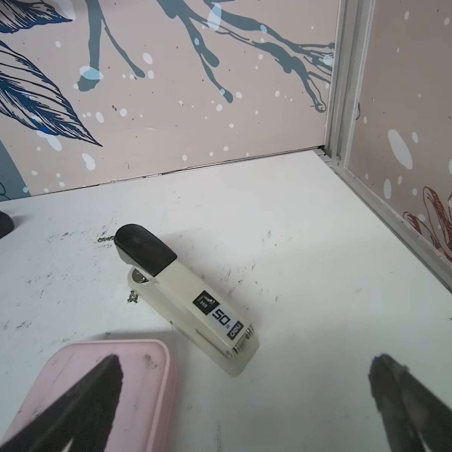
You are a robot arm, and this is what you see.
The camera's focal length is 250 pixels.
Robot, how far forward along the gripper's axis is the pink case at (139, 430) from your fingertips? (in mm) Roughly 17mm.
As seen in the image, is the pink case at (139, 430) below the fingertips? Yes.
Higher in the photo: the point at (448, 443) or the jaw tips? The jaw tips.
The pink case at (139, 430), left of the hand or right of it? Left.
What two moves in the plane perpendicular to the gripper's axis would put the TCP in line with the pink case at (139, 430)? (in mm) Left: 59mm and down: 75mm.
